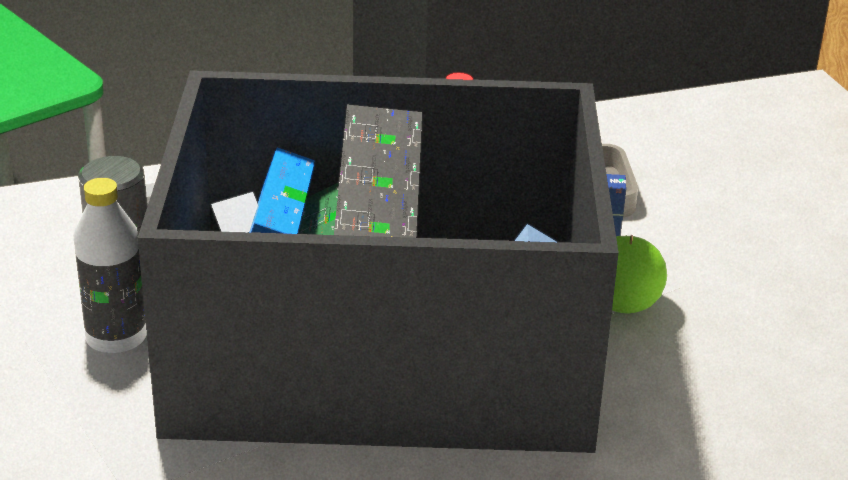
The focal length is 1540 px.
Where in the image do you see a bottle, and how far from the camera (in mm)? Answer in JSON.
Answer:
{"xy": [109, 271], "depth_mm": 1456}

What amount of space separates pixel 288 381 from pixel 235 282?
0.114 m

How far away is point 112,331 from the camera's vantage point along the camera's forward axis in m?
1.495

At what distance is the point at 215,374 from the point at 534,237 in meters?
0.326

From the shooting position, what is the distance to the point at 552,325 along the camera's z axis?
1.326m

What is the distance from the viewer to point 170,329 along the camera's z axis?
1.337 metres

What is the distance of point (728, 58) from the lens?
2.894m

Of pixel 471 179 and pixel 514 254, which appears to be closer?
pixel 514 254

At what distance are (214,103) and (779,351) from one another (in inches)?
24.21

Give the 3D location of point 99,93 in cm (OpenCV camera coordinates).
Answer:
(-52.0, -23.5, 247.4)

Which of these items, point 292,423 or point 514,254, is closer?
point 514,254

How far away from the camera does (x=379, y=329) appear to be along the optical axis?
4.371 feet

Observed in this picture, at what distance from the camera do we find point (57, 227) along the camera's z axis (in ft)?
5.548

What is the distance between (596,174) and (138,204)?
477mm

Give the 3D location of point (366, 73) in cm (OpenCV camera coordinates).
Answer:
(-11.4, -33.1, 307.4)

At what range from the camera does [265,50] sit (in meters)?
3.590

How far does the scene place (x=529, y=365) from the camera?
135.1cm

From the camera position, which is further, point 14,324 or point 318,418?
point 14,324
